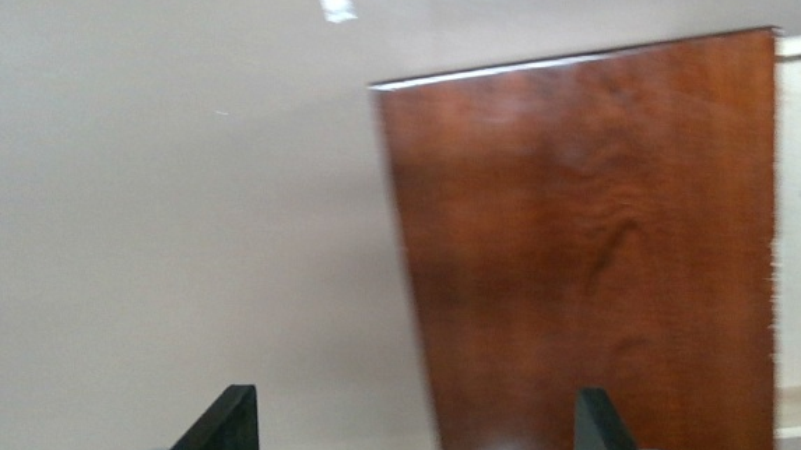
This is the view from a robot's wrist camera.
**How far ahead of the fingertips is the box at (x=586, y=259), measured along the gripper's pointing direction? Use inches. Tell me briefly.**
8.2 inches ahead.

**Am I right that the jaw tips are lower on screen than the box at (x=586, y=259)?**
Yes.

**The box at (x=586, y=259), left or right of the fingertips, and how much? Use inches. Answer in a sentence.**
It's 4.0 inches right.

